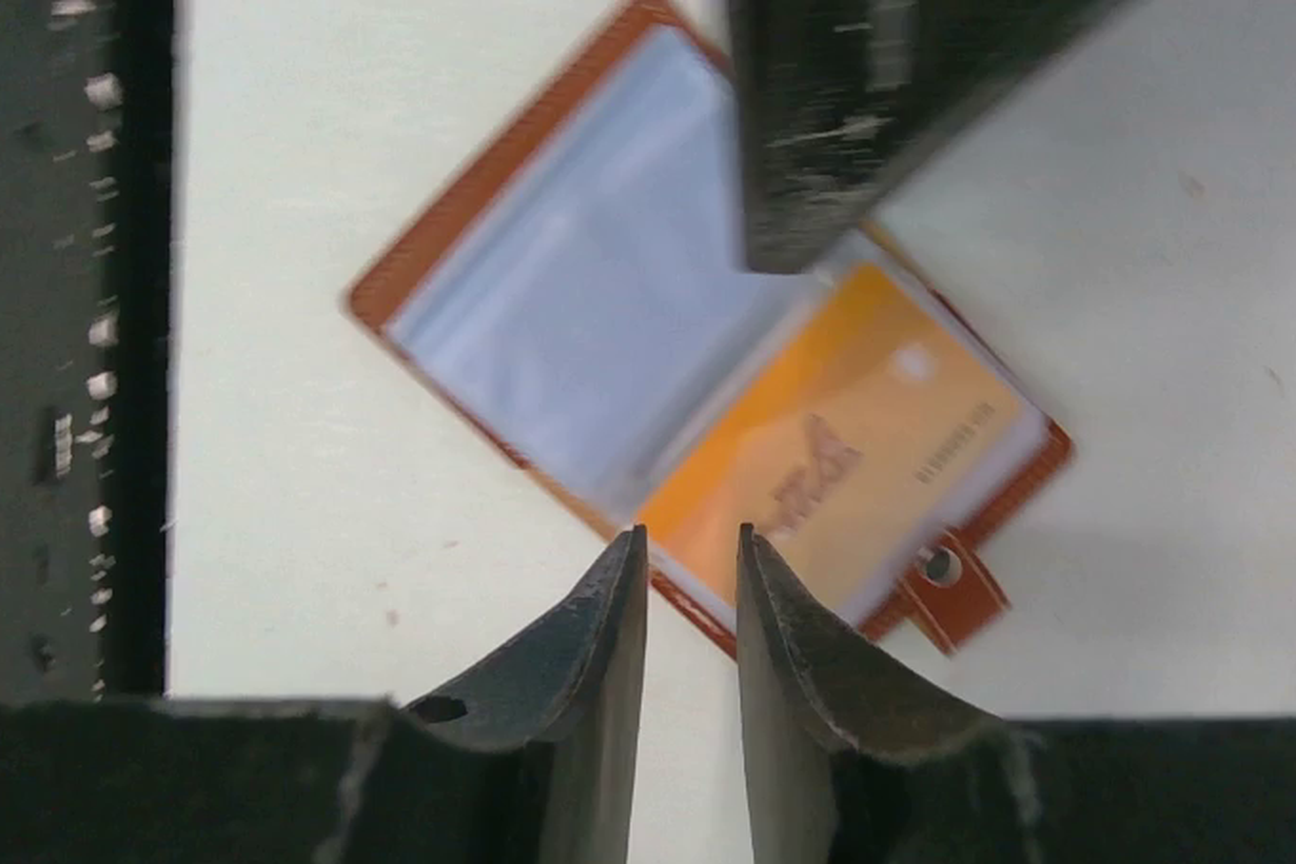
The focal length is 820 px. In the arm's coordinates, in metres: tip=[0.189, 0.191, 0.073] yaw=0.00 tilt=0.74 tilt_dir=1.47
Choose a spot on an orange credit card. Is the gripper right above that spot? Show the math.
Orange credit card: at (872, 413)
Going straight down, the gripper lands at: (669, 491)
Gap right in the picture: about 0.050 m
Gap up in the picture: about 0.019 m
Picture right, in the arm's axes = (cos(yaw), sin(yaw)) = (cos(0.00), sin(0.00)) = (1.000, 0.000)
Picture up, in the arm's axes = (-sin(yaw), cos(yaw)) = (0.000, 1.000)
Move = gap right * picture right + gap up * picture up = 0.050 * (1.000, 0.000) + 0.019 * (0.000, 1.000) = (0.050, 0.019) m
New position = tip + move = (0.189, 0.191) + (0.050, 0.019) = (0.239, 0.210) m
Length of the move = sqrt(0.050^2 + 0.019^2) = 0.053 m
Lined up (within 0.02 m)? 0.053 >= 0.02, so no
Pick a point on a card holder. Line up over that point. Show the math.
Card holder: at (665, 375)
Going straight down, the gripper lands at: (669, 491)
Gap right in the picture: about 0.000 m
Gap up in the picture: about 0.027 m
Picture right, in the arm's axes = (cos(yaw), sin(yaw)) = (cos(0.00), sin(0.00)) = (1.000, 0.000)
Picture up, in the arm's axes = (-sin(yaw), cos(yaw)) = (0.000, 1.000)
Move = gap right * picture right + gap up * picture up = 0.000 * (1.000, 0.000) + 0.027 * (0.000, 1.000) = (0.000, 0.027) m
New position = tip + move = (0.189, 0.191) + (0.000, 0.027) = (0.189, 0.218) m
Length of the move = sqrt(0.000^2 + 0.027^2) = 0.027 m
Lined up already (within 0.02 m)? 0.027 >= 0.02, so no
